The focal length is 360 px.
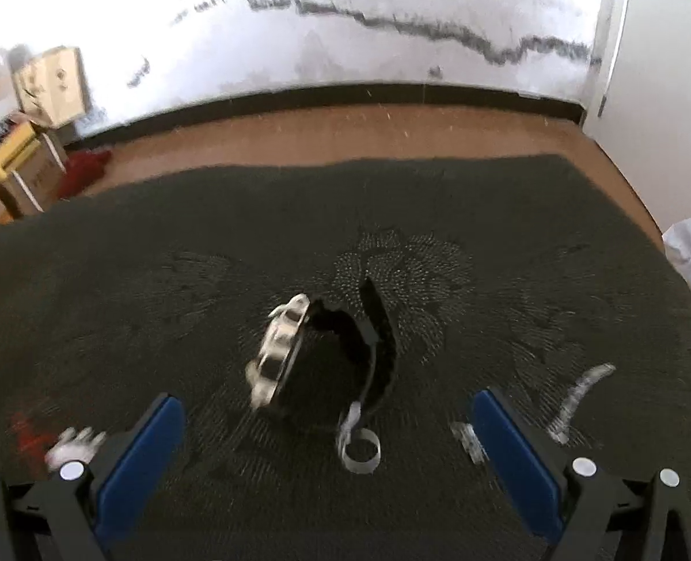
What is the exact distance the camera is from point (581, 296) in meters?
0.209

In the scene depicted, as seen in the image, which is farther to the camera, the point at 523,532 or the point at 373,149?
the point at 373,149

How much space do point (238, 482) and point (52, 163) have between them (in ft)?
5.235

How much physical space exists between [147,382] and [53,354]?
9.8 cm

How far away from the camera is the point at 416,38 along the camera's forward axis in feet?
3.703

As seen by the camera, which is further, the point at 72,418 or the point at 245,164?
the point at 245,164

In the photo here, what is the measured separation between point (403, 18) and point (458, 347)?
136.5 cm

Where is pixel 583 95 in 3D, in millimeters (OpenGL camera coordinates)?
(1143, 893, -1230)

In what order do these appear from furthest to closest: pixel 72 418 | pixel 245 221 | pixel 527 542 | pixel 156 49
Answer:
pixel 156 49, pixel 245 221, pixel 72 418, pixel 527 542

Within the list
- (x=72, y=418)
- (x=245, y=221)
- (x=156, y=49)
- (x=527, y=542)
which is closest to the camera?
(x=527, y=542)

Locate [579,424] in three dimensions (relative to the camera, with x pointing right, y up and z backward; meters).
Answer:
(0.134, -0.079, -0.156)

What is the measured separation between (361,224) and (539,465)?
0.684ft

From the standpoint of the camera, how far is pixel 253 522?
135 mm

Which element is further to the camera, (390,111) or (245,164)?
(390,111)

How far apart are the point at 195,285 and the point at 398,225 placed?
0.489 feet

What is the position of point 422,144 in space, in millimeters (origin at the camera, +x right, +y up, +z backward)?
(274, 479, -1157)

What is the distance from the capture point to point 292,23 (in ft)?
3.481

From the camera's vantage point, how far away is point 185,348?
7.66 inches

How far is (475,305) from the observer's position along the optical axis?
20.8 centimetres

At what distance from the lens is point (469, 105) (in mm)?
1338

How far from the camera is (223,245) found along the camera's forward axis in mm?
246

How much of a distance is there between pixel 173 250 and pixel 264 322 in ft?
0.342

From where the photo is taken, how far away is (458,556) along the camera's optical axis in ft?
0.398
